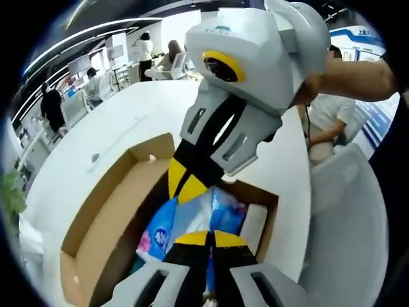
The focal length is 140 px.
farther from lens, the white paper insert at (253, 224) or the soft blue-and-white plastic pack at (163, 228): The white paper insert
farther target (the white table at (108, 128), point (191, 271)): The white table at (108, 128)
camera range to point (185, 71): 198.9 centimeters
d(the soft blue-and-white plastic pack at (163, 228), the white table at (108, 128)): 51.6 centimeters
